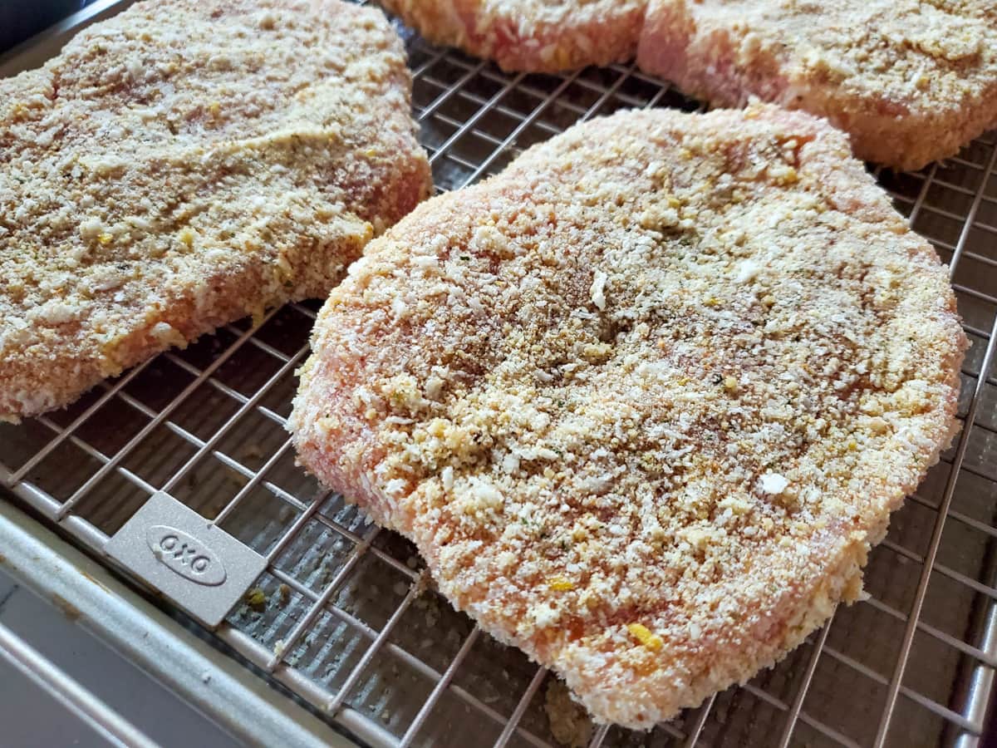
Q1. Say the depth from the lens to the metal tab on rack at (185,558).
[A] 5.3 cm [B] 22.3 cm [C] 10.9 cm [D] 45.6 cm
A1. B

